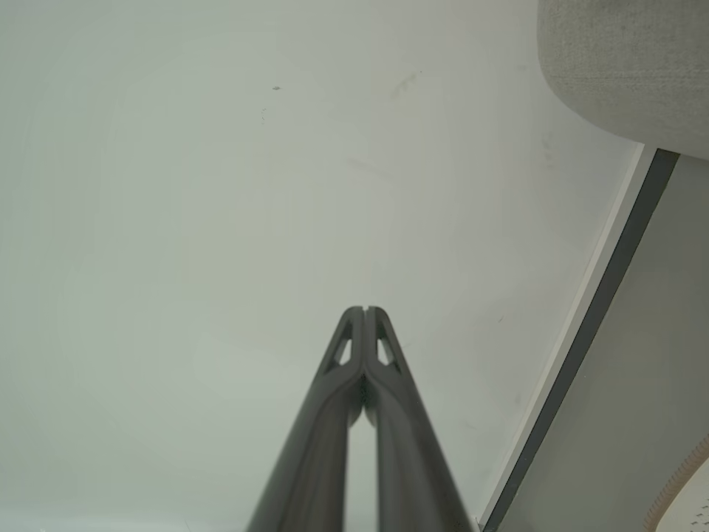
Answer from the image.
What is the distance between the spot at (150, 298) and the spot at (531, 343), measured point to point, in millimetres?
684 mm
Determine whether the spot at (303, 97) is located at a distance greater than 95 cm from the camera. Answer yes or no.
no
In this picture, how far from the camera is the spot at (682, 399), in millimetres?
466 mm
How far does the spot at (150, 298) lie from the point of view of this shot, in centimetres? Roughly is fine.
60 cm
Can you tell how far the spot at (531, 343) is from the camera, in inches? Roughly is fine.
26 in
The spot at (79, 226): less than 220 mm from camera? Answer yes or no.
no
